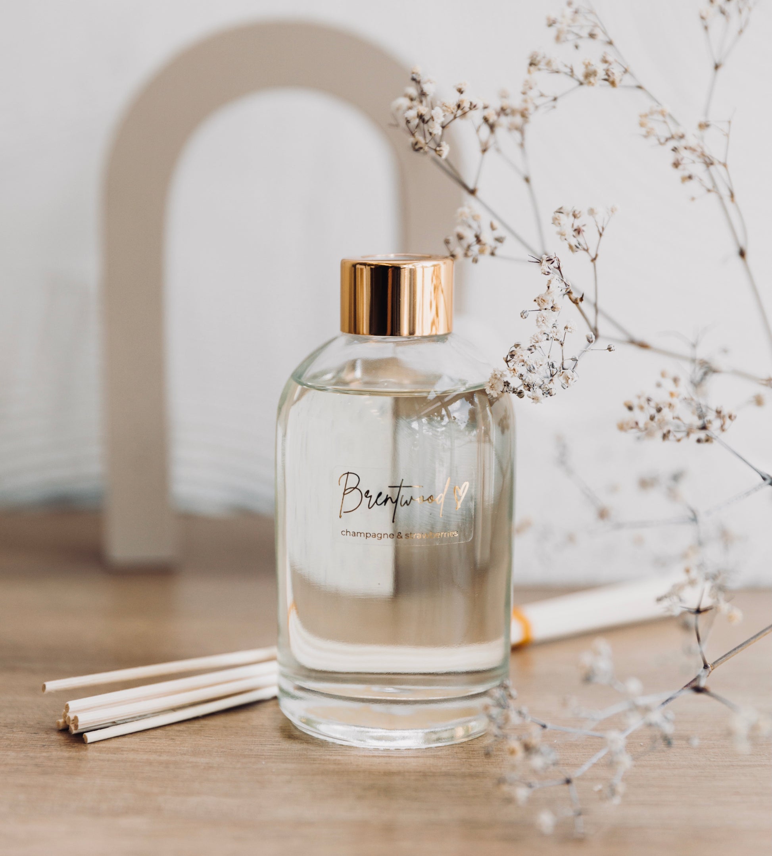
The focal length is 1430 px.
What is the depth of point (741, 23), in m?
0.519
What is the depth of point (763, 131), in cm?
54.3
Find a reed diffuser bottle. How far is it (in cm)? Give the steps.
Pixel: (393, 519)
Edges: (389, 745), (396, 255)
Span in the image = sqrt((396 - 389)^2 + (745 - 255)^2) = 490 px
Physical span: about 13.9 cm
Depth = focal length * physical span / span in the image = 1430 * 13.9 / 490 = 40.6 cm
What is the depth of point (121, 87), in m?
0.572
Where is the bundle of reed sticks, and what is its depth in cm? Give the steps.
Pixel: (258, 663)
Edges: (58, 720), (695, 591)
Span in the image = sqrt((695 - 58)^2 + (720 - 591)^2) = 650 px
Physical span: about 20.0 cm
Depth = focal length * physical span / span in the image = 1430 * 20.0 / 650 = 44.0 cm
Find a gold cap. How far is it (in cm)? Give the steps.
Pixel: (396, 295)
Edges: (340, 296), (452, 295)
Span in the image = sqrt((452 - 340)^2 + (296 - 295)^2) = 112 px
Physical span: about 3.1 cm
Depth = focal length * physical span / span in the image = 1430 * 3.1 / 112 = 39.6 cm
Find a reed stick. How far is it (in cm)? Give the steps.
Pixel: (164, 669)
Edges: (43, 686), (275, 652)
Span in the image = sqrt((275 - 43)^2 + (686 - 652)^2) = 234 px
Physical span: about 7.3 cm
Depth = focal length * physical span / span in the image = 1430 * 7.3 / 234 = 44.6 cm
